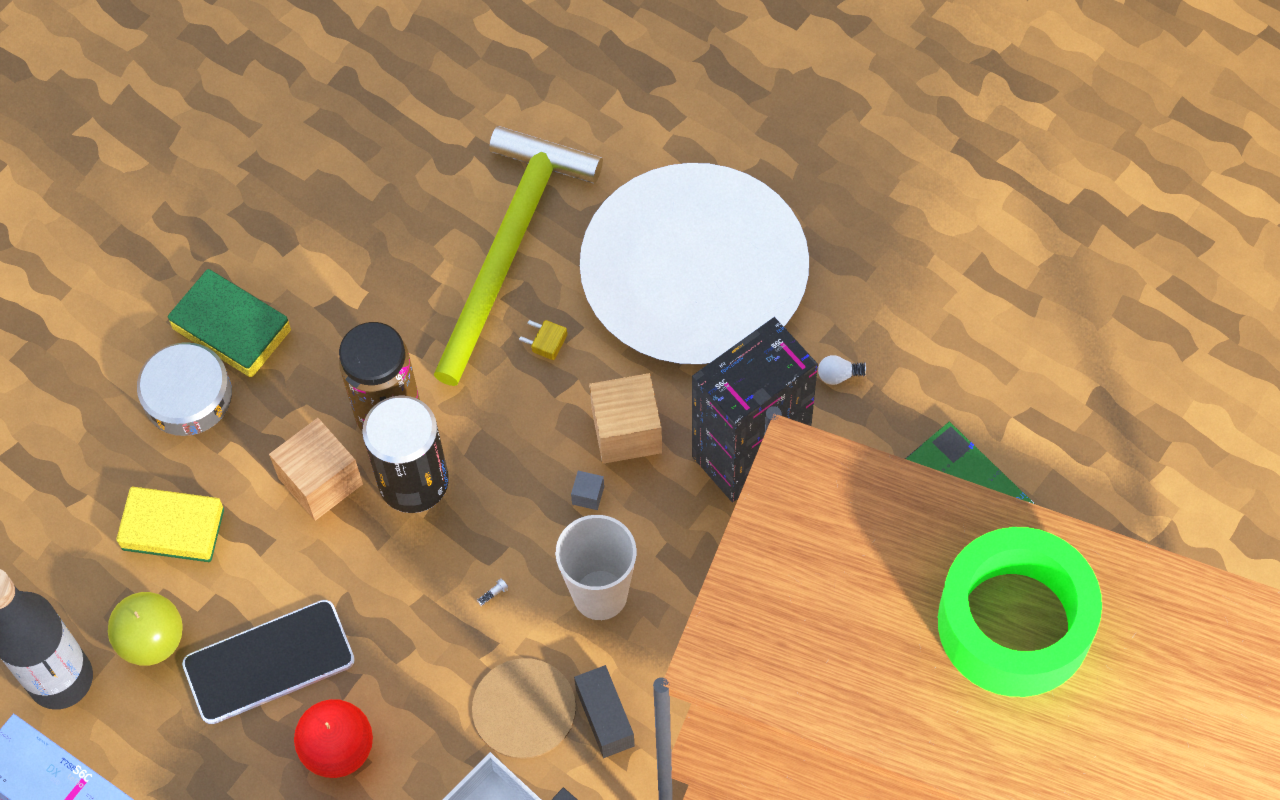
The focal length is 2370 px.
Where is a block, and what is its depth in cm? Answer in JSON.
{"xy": [604, 711], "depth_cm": 207.4}
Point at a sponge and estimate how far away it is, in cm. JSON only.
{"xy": [229, 322], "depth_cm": 226.0}
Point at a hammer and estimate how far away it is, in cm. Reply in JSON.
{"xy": [510, 234], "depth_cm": 229.6}
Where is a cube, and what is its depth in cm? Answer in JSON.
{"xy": [587, 490], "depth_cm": 217.8}
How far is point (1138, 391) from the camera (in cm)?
223.7
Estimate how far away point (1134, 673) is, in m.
1.671
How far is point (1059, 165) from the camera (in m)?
2.346
